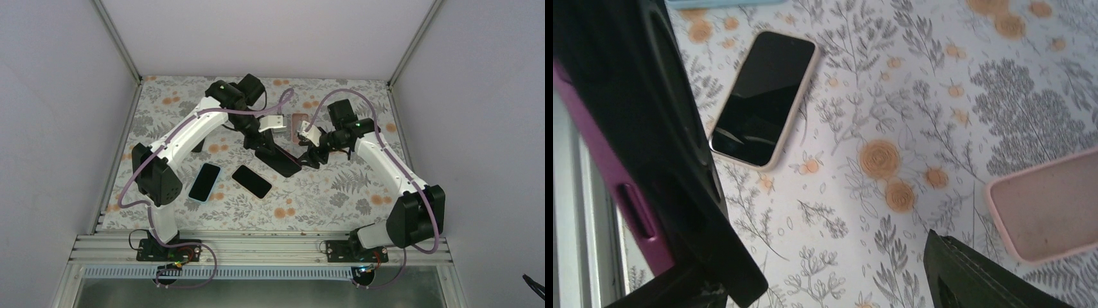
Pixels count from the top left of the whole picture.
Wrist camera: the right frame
gripper to the beige case at <761, 96> move?? left right up down fwd back
Answer in a sentence.
=> In the end effector's own frame, reaching the beige case at <761, 96> takes a move of 0.074 m to the left, 0.006 m up and 0.208 m forward.
Give the straight-line distance between the magenta case at <608, 169> and the tool tip. Answer in a sentence.
=> Distance from the claw tips to the magenta case at <608, 169> is estimated at 0.069 m.
